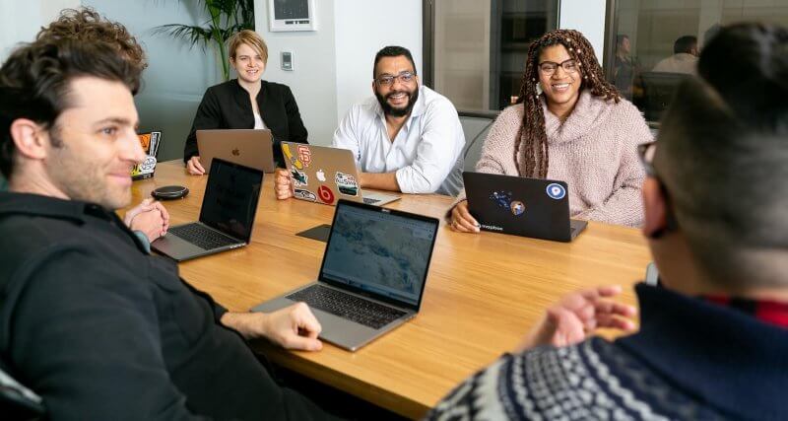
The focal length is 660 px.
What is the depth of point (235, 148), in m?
3.00
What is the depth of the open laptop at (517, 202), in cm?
203.5
